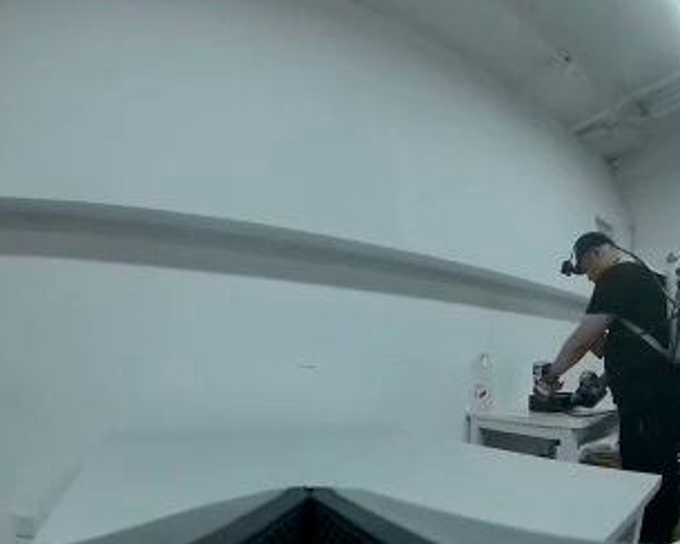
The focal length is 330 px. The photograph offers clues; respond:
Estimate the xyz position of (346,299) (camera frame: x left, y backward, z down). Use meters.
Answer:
(-0.028, -1.371, 0.113)

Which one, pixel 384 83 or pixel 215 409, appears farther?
pixel 384 83

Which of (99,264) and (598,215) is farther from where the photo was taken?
(598,215)

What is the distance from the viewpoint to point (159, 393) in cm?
96.4

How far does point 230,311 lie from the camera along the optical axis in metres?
1.149

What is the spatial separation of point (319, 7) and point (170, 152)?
123.7cm

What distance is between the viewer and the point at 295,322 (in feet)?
4.097

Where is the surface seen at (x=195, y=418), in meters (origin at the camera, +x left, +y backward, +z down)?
(0.486, -0.995, 0.487)

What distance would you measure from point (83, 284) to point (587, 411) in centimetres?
212.8

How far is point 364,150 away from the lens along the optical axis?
145.1cm

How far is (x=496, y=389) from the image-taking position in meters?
1.650

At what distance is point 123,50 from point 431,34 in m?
1.780

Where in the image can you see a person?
[638,373]

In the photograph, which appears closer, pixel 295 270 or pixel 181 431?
pixel 181 431

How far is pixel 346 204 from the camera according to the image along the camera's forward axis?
52.65 inches

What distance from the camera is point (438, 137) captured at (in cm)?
170.8

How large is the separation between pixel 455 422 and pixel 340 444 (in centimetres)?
86.8

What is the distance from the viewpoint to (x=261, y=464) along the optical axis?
655mm
